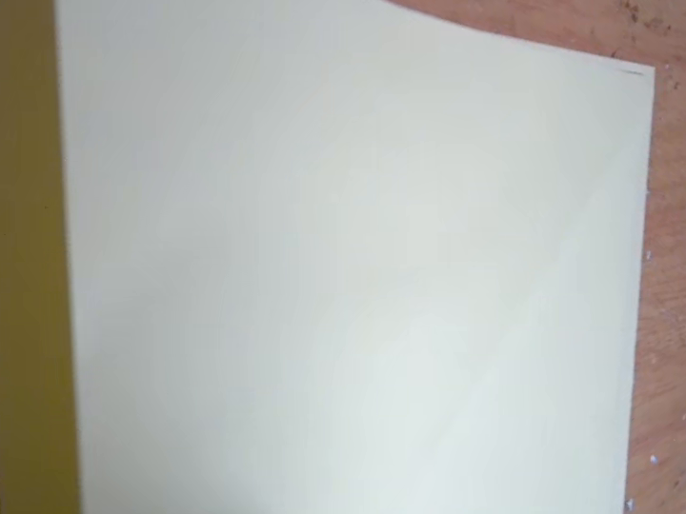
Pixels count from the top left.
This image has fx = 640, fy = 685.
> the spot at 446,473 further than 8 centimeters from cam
yes
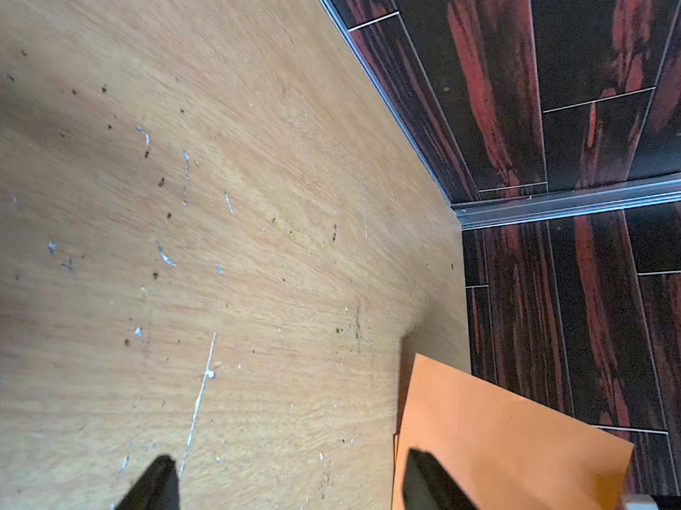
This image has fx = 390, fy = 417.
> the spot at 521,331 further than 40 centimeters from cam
yes
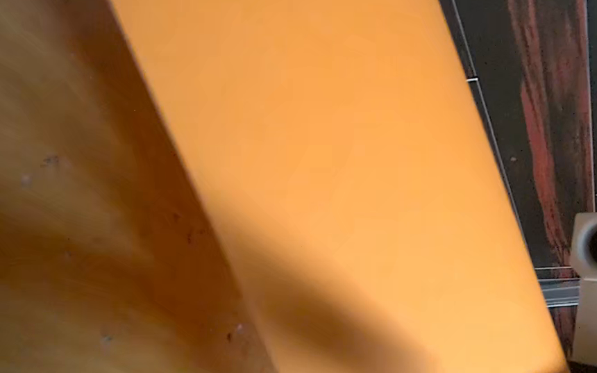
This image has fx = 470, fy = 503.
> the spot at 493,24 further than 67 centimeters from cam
no
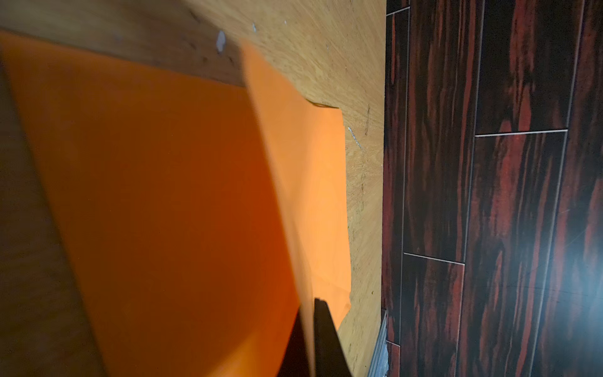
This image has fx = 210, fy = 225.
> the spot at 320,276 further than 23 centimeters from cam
no
